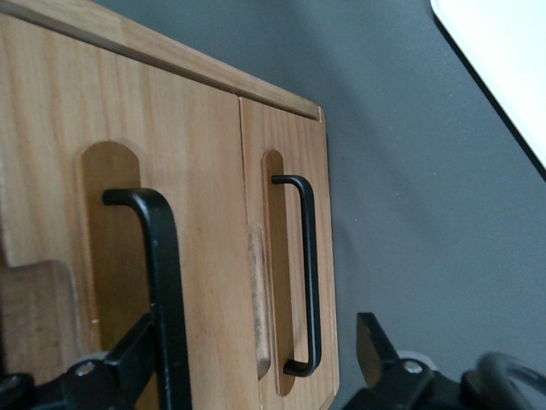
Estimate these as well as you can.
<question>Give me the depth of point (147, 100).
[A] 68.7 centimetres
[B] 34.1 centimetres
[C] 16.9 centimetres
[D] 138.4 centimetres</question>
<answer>C</answer>
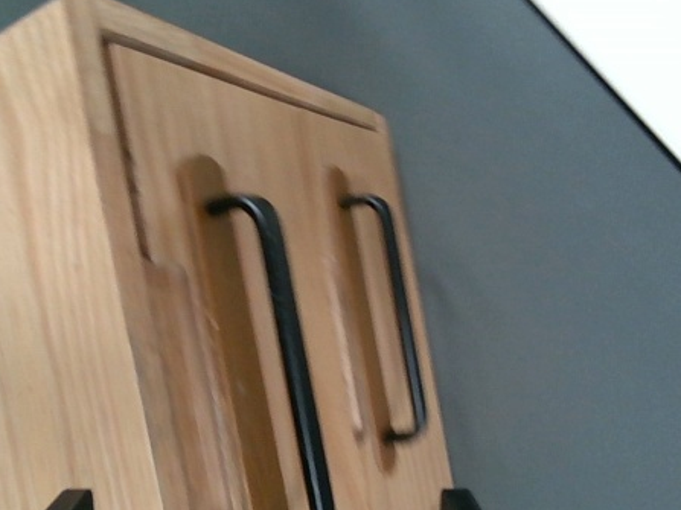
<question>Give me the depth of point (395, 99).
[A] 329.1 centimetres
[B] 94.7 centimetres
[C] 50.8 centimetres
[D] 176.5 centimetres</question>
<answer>C</answer>
